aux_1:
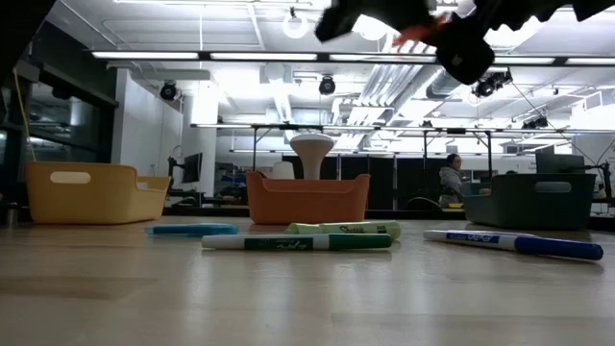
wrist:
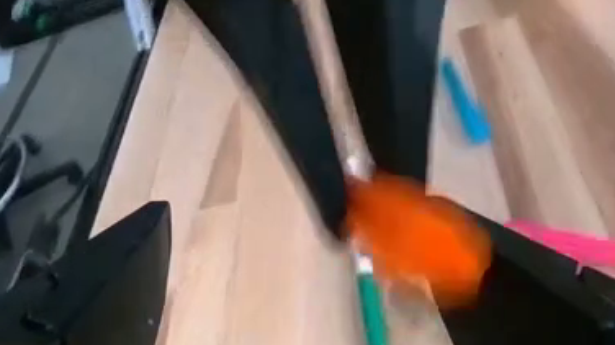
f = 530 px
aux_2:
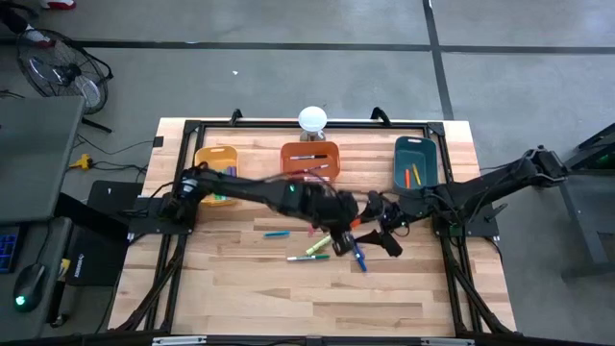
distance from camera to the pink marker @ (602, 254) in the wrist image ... 29.0 centimetres
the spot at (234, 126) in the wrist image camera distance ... 45.6 centimetres
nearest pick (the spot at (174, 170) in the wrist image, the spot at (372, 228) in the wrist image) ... the spot at (372, 228) in the wrist image
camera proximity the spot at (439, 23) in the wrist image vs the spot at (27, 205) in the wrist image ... the spot at (439, 23) in the wrist image
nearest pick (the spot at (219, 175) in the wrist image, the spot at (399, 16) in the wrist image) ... the spot at (399, 16) in the wrist image
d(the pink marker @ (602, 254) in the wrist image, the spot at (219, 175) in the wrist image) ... 26.1 centimetres
